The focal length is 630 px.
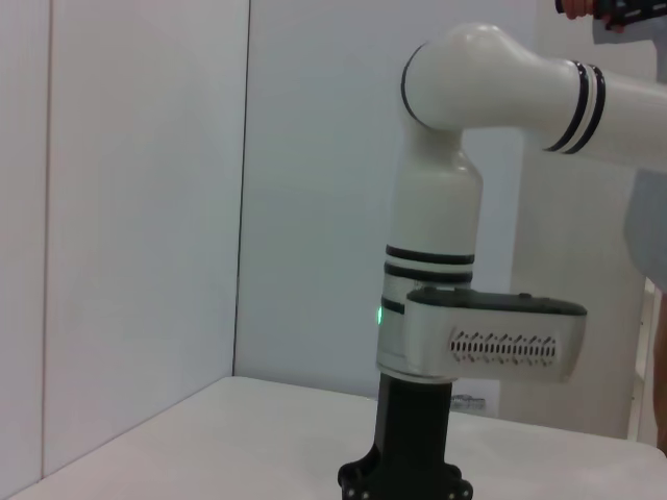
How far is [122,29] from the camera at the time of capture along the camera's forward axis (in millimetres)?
643

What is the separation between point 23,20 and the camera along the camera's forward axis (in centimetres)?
51.4

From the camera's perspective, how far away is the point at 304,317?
93.8 centimetres

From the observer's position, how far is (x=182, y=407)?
803mm

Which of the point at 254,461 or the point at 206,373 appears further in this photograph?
the point at 206,373

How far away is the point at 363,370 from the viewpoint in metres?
0.921

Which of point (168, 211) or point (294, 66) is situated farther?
point (294, 66)

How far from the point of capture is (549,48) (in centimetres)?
163.1

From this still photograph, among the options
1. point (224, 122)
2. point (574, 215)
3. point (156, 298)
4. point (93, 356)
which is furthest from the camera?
point (574, 215)

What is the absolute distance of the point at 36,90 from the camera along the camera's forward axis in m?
0.536

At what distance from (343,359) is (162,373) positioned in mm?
273

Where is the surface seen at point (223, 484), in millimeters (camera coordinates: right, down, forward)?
(-98, 222, 610)

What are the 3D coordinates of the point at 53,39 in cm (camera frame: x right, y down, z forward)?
(-23.5, -18.4, 55.2)

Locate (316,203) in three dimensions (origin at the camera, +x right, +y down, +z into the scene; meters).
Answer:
(-0.015, -0.072, 0.926)

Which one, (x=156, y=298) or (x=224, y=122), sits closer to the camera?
(x=156, y=298)

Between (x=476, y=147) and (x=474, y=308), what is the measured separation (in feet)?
1.614

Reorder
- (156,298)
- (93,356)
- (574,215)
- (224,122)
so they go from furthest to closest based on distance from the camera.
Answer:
1. (574,215)
2. (224,122)
3. (156,298)
4. (93,356)

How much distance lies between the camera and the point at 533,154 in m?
1.705

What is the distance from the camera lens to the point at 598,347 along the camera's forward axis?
1.750 m

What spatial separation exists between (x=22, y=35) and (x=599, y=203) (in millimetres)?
1518

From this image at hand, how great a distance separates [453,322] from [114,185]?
391 mm

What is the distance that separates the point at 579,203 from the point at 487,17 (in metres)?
0.975

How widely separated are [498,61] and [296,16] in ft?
1.888
